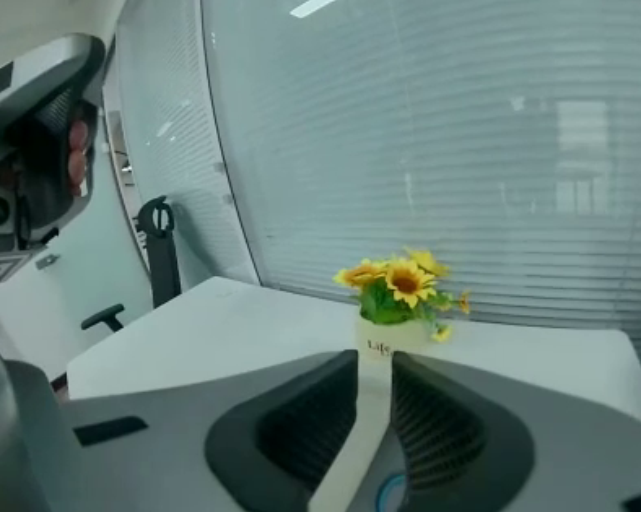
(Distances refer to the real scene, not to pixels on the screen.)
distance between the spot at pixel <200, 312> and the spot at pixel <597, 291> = 36.0 inches.
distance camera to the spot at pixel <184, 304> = 30.3 inches.
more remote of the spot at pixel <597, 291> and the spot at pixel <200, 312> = The spot at pixel <200, 312>.
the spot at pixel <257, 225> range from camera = 27.7 inches.
